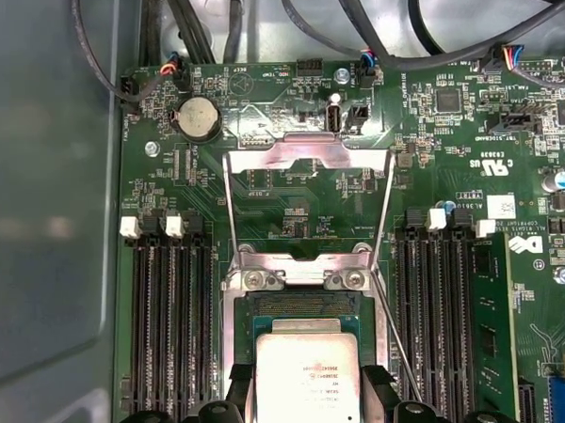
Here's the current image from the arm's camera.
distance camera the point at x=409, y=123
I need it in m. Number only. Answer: 0.183
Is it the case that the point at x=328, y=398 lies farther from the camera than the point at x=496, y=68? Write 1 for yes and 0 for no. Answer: 0
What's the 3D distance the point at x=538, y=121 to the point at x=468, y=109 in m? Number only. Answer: 0.033
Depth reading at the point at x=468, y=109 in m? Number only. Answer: 0.183
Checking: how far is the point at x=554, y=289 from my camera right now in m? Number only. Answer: 0.172
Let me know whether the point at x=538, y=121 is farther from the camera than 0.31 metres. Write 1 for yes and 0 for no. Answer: 0
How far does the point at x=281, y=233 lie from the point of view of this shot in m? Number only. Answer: 0.178
